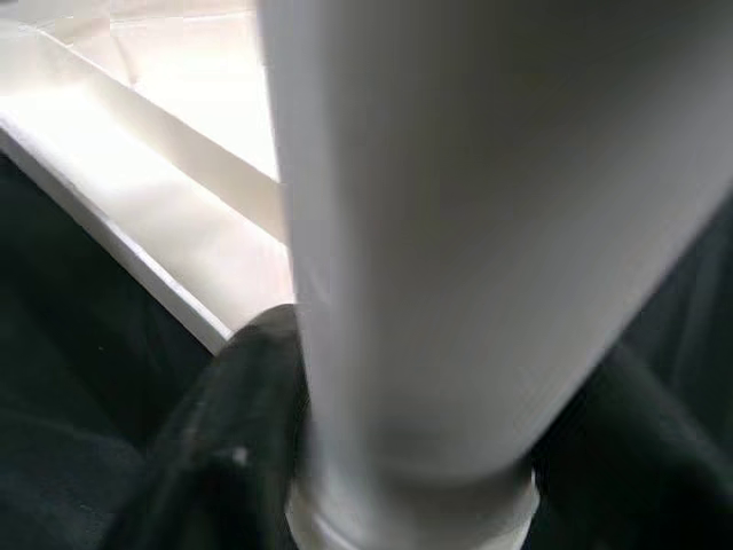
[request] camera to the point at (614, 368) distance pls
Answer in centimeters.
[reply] 6.0 centimetres
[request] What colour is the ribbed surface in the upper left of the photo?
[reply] It is white or cream.
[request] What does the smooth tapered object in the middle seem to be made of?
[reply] It seems to be made of plastic.
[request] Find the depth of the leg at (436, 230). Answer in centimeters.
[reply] 5.3 centimetres
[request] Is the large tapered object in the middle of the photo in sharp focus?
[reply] No, it looks blurry.
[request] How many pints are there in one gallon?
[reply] Eight pints
